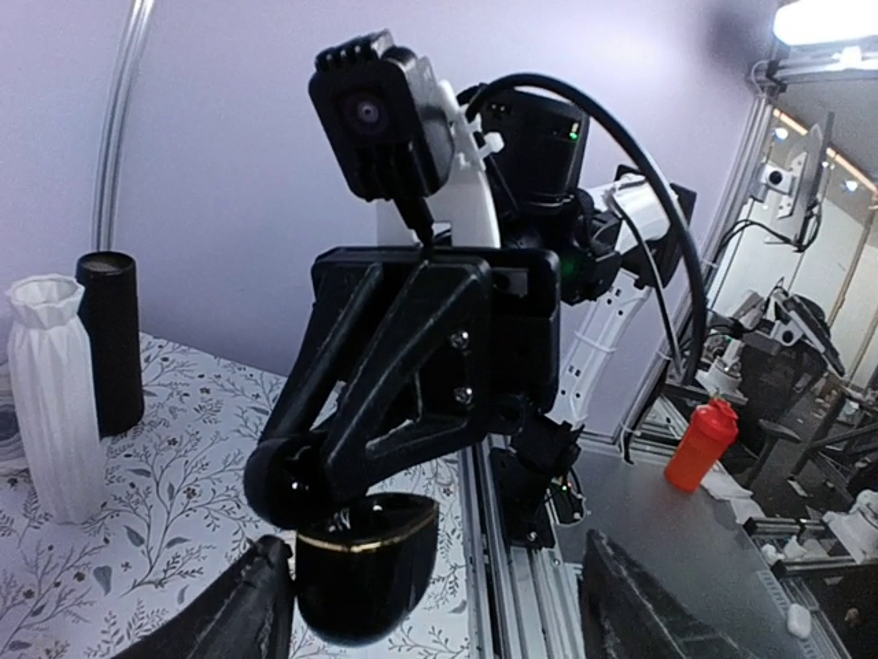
Test item: indicate whether the white vase at (50, 353) is located left or right of the gripper.
left
Robot self-check: advance 3.2 inches in gripper direction; still short of the white vase at (50, 353)? Answer yes or no.
yes
